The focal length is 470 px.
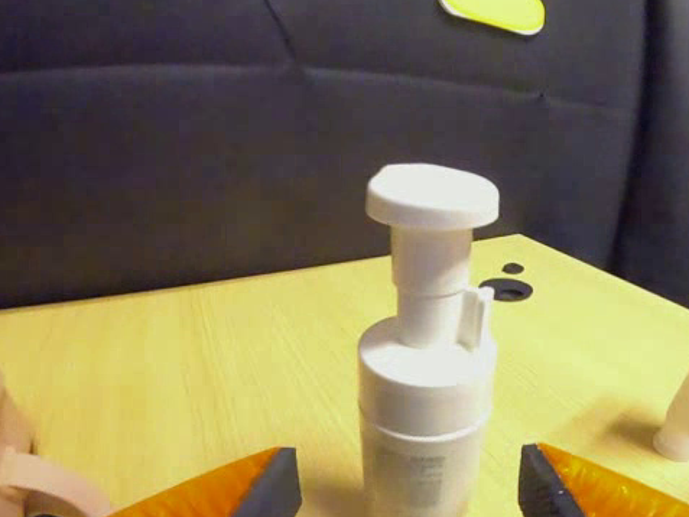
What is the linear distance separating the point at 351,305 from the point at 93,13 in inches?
14.30

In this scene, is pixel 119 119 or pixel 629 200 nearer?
pixel 119 119

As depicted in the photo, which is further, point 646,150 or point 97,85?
point 646,150

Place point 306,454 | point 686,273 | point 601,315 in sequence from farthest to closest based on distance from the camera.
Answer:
1. point 686,273
2. point 601,315
3. point 306,454

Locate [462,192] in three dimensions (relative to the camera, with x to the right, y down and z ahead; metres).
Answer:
(0.029, -0.019, 0.111)

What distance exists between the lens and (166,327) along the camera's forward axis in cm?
38.2

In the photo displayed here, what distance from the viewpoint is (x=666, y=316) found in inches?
14.46

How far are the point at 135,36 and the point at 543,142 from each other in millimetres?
455

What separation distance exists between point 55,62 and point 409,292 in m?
0.340

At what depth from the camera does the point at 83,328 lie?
366 mm

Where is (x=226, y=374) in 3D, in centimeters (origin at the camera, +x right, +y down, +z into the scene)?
(-9.0, 9.8, 32.9)

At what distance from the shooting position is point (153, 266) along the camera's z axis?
0.395 metres

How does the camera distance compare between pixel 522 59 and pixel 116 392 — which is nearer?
pixel 116 392

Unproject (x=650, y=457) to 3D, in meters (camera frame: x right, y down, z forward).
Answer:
(0.180, 0.142, 0.211)

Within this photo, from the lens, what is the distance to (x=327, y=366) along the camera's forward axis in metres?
0.339

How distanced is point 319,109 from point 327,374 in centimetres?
25.0

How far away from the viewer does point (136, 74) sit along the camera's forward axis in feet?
1.021

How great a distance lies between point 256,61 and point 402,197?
0.301 meters

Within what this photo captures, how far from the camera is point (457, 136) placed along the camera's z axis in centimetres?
45.1

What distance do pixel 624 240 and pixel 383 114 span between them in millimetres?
481

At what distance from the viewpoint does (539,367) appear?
0.319 m

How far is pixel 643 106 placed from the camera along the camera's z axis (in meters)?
0.553

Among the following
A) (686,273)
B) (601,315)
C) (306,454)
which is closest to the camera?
(306,454)
